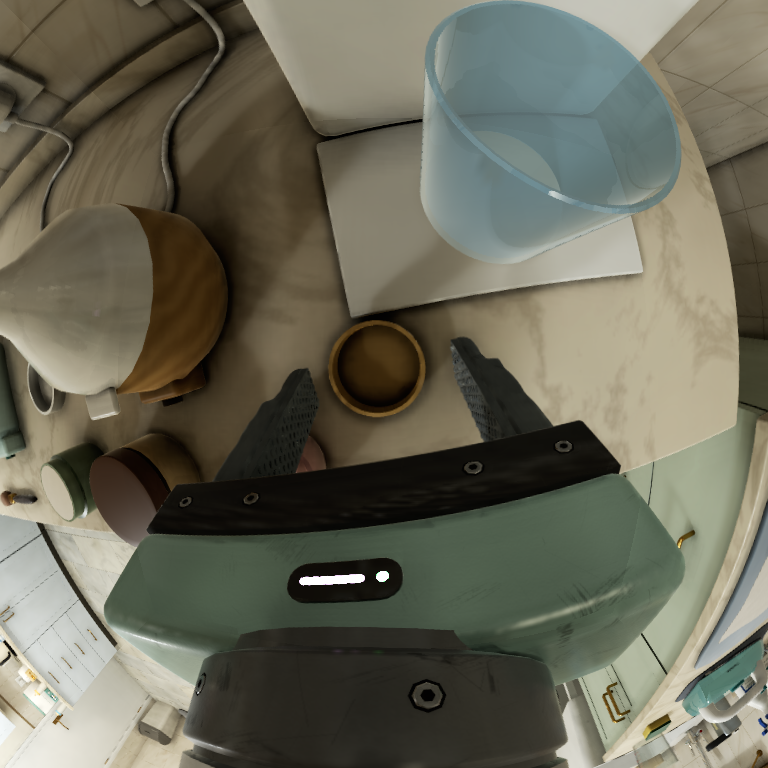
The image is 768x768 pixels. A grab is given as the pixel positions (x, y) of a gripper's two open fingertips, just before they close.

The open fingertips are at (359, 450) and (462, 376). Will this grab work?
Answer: No

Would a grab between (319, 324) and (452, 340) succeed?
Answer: No

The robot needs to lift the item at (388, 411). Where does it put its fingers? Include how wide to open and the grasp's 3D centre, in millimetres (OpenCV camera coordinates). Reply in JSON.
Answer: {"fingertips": [[325, 333], [431, 400]], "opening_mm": 82, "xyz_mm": [-4, -11, 219]}

